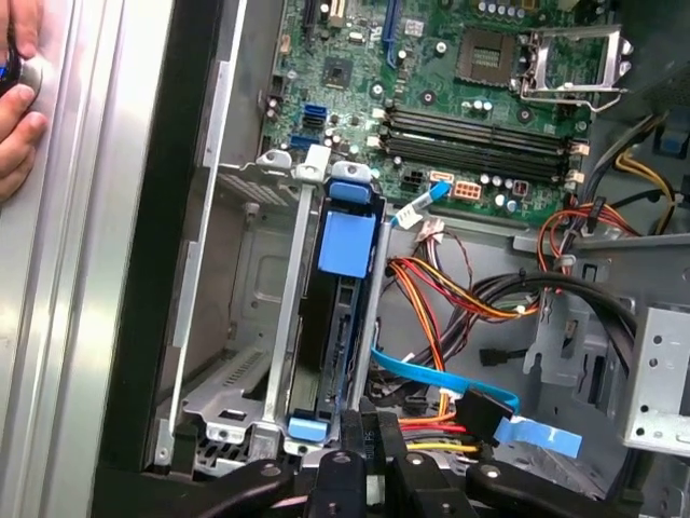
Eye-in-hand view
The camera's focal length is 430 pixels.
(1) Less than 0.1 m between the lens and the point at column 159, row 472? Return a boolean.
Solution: false
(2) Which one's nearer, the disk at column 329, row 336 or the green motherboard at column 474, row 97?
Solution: the disk
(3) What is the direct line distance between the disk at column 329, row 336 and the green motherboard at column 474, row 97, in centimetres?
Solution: approx. 23.4 cm
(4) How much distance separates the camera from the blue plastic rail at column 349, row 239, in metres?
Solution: approx. 0.187 m
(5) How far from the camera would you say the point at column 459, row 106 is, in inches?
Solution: approx. 12.8 in
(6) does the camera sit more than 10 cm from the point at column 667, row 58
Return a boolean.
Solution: true
